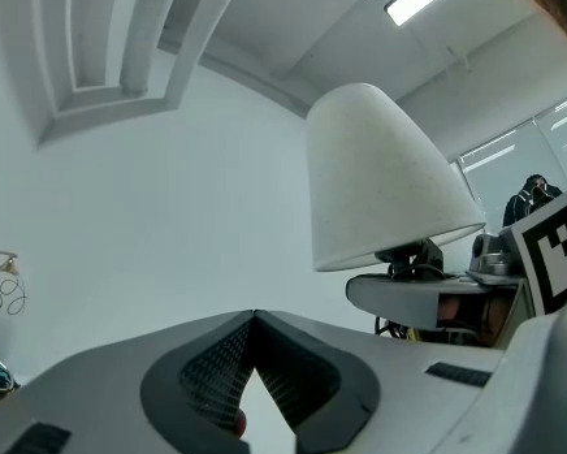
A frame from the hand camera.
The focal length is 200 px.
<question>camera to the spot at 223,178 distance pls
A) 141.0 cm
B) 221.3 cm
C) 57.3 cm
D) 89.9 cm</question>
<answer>D</answer>
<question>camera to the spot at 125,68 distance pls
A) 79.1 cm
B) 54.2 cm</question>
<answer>B</answer>
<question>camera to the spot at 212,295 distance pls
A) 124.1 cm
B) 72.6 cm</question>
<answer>B</answer>
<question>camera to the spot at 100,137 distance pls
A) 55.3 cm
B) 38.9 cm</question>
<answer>A</answer>
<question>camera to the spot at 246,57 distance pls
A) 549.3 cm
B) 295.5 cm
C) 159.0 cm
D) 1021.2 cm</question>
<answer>C</answer>
